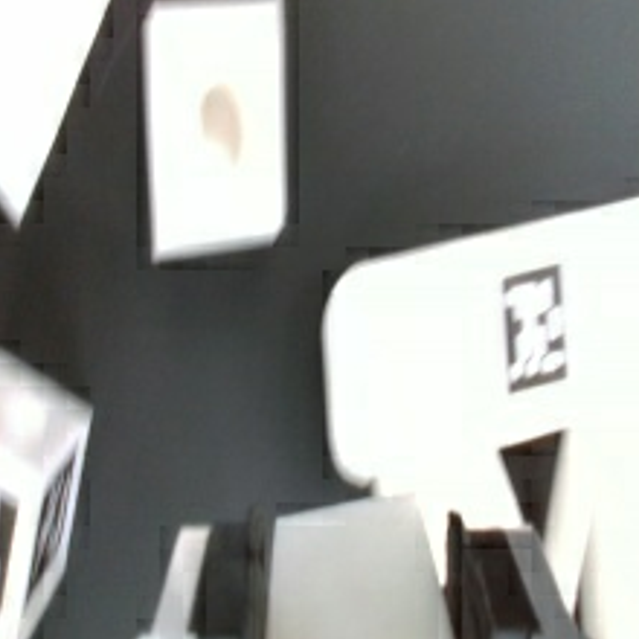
Compute the depth of point <573, 114> in camera coordinates.

5.8 inches

Let me know the depth of point <373, 42>.

5.6 inches

Roughly how far is point <573, 286> from point <68, 553> in the actual scene?

6.7 inches

What is the distance between the camera and point <405, 460>?

5.4 inches

Is it point <573, 286> or point <259, 196> that's farther from the camera?

point <573, 286>

How far is point <50, 114> away from point <573, 114>?

6.4 inches

What's the distance from my viewpoint to point <50, 114>?

5.4 inches

Please compute the straight-line distance between point <405, 460> and point <373, 42>.

2.9 inches

